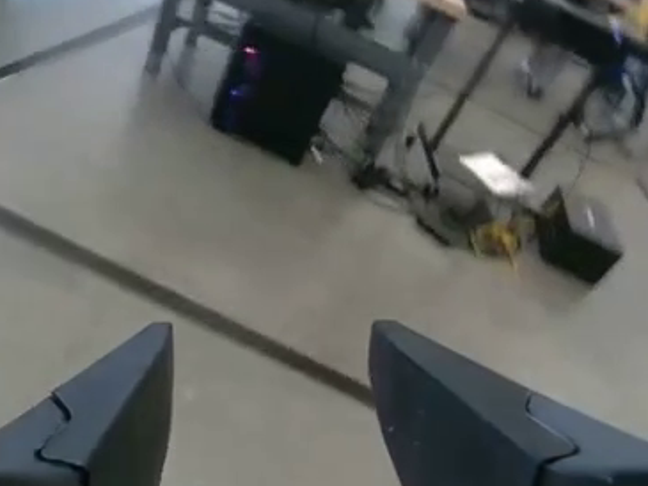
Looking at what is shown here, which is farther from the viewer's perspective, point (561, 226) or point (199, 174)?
point (561, 226)

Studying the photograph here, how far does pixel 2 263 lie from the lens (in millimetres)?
1454

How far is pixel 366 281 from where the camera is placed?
2172mm

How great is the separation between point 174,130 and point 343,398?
4.530 ft

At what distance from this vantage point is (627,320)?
111.90 inches

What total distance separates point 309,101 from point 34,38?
1.321 meters

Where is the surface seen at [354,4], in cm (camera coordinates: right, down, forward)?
(13.1, -113.5, 281.0)

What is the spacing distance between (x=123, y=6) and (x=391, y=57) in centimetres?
171.0

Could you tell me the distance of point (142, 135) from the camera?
2266 millimetres

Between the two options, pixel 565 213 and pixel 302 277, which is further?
pixel 565 213

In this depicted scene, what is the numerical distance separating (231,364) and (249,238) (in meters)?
0.601

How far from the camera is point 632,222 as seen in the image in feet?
12.806

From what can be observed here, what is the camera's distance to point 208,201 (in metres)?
2.116

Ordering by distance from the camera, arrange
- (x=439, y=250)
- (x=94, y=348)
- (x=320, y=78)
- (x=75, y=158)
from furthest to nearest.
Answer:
(x=439, y=250) > (x=320, y=78) > (x=75, y=158) > (x=94, y=348)

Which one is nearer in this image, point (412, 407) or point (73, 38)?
point (412, 407)

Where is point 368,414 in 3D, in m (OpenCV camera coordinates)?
(0.118, 0.481, 1.655)

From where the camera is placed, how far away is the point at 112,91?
7.997 feet

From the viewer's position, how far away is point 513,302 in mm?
2525

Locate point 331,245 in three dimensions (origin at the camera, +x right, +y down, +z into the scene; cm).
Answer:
(1.7, 1.0, 224.9)

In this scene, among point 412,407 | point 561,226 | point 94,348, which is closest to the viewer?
point 412,407

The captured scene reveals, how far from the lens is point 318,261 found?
2138 mm

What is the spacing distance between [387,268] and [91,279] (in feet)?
3.814

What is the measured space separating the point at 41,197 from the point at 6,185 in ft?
0.380
